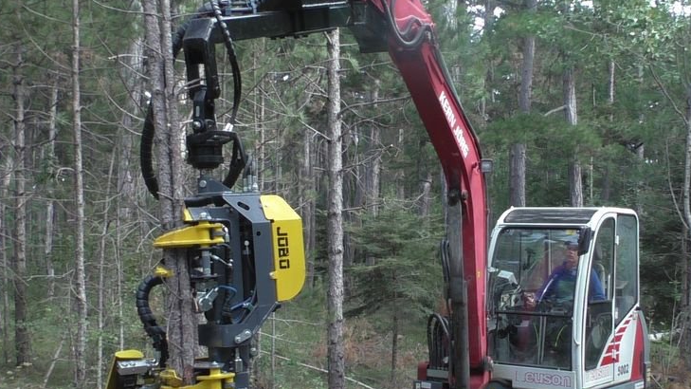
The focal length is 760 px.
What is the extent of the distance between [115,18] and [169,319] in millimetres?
5225

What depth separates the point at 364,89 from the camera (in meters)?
15.3

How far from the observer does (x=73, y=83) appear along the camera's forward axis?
11.1 metres

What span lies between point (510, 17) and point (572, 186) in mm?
5968

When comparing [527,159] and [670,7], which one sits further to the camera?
[527,159]

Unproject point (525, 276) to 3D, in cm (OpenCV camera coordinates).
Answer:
(180, 82, 746)

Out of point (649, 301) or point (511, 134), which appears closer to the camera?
point (511, 134)

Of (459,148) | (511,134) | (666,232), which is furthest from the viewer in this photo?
(666,232)

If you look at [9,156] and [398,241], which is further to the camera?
[9,156]

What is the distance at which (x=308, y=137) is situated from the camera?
18.0m

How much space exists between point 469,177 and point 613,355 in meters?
2.45

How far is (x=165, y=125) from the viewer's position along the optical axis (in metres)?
8.51

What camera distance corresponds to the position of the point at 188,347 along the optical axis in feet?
26.3

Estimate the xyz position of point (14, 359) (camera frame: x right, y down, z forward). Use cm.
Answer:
(-621, 312, 1487)

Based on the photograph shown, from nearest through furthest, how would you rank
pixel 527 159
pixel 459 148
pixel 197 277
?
pixel 197 277 < pixel 459 148 < pixel 527 159

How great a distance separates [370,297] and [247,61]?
467 cm

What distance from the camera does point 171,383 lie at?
4.04 m

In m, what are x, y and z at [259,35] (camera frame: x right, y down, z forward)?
(-0.52, -0.97, 4.82)

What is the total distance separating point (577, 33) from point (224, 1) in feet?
38.1

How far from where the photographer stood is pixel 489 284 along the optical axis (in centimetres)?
727

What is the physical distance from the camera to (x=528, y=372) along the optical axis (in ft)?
22.6

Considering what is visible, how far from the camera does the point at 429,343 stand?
23.5 feet

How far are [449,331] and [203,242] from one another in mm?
3457
